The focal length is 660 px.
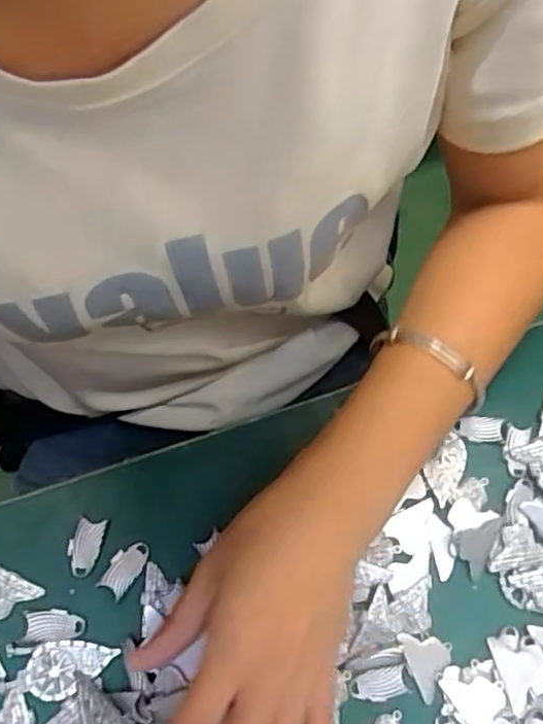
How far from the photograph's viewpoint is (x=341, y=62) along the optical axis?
0.732 feet

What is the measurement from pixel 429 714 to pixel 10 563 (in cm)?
22.9

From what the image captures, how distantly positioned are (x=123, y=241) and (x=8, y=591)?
203mm

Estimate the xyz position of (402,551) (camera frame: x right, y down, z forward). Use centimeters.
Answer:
(7.2, 10.4, 35.7)

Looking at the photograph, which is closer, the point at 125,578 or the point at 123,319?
the point at 123,319

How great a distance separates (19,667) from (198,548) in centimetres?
10.3

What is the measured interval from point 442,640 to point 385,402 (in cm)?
13.5

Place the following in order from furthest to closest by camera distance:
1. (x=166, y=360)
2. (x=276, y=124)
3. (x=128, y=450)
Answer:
(x=128, y=450), (x=166, y=360), (x=276, y=124)

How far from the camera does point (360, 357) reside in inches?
20.14

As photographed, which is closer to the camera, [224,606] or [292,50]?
[292,50]

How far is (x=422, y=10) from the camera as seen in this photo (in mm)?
226

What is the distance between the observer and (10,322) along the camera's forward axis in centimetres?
26.3

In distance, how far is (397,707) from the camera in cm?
33.2

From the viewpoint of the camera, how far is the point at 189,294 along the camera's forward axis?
0.271 meters

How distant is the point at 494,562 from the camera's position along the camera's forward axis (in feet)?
1.163

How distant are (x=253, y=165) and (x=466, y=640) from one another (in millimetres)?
267

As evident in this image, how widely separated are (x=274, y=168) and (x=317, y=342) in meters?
0.233

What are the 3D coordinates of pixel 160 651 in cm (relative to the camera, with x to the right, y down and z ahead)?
(-4.9, 12.8, 28.9)

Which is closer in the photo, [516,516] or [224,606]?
[224,606]

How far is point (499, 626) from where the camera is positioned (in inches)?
13.72

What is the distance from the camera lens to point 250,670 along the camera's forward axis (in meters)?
0.261

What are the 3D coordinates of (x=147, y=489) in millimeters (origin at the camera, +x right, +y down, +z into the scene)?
(-68, 70, 360)

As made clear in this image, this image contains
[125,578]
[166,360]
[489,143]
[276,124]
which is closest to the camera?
[276,124]
